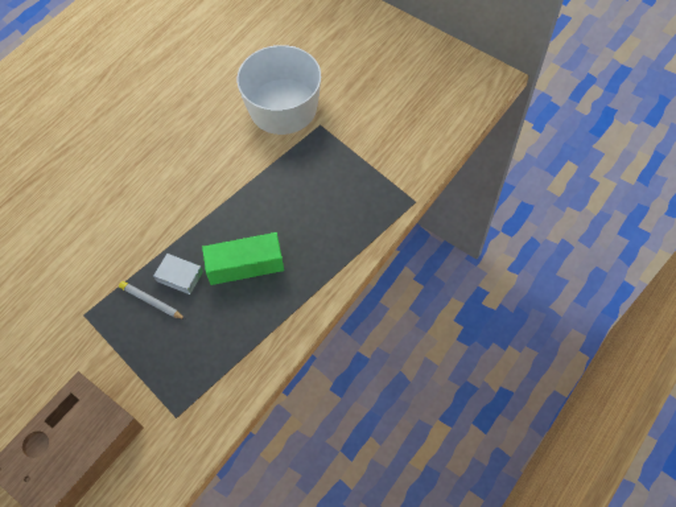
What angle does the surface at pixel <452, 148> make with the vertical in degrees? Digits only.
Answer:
90
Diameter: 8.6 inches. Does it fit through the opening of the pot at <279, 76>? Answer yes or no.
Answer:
no
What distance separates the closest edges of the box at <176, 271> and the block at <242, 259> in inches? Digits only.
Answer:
0.3
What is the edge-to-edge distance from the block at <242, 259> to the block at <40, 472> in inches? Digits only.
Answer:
8.1
